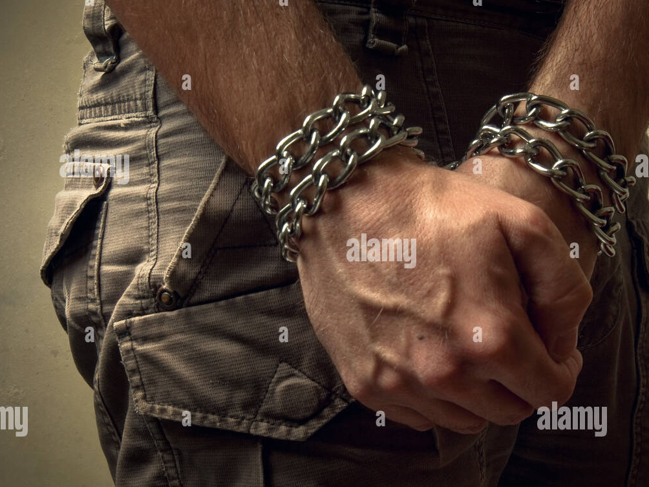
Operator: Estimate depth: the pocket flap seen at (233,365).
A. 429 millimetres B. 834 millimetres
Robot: A
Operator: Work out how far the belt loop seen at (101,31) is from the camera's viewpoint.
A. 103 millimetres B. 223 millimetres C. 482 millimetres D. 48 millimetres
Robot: C
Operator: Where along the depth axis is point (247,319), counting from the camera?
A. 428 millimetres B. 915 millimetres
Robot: A
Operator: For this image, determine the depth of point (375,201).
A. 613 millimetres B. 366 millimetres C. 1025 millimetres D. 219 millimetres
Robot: B
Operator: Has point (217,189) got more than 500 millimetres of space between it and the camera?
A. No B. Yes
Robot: A
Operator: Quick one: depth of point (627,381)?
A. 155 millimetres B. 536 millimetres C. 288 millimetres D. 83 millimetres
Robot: B
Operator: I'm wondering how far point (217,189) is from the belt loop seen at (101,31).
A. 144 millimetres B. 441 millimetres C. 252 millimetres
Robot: A
